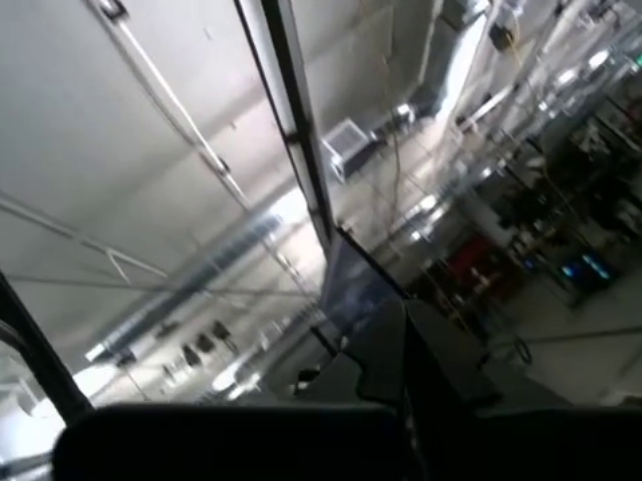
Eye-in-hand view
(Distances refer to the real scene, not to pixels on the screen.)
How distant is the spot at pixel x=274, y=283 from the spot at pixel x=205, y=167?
about 6.9 ft
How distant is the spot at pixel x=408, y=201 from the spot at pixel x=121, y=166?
about 10.7 ft
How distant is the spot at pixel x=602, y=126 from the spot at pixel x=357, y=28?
about 12.4 ft
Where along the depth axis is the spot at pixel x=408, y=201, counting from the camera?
about 16.4 ft
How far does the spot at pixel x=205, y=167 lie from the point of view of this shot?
about 9.7 ft
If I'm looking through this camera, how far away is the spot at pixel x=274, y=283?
about 15.8 ft
